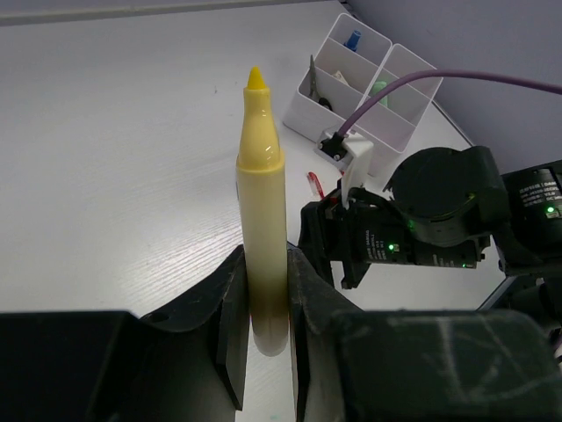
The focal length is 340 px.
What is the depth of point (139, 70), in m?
0.52
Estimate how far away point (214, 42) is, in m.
0.60
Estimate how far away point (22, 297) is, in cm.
33.1
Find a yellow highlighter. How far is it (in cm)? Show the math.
Position in the image: (260, 163)
Opposite edges: (239, 212), (284, 210)
Span in pixels = sqrt((284 - 239)**2 + (212 - 210)**2) = 45 px
True span ~ 1.3 cm
Depth = focal length * true span / span in pixels = 340 * 1.3 / 45 = 9.8 cm
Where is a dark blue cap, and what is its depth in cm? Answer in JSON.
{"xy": [352, 43], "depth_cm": 53.2}
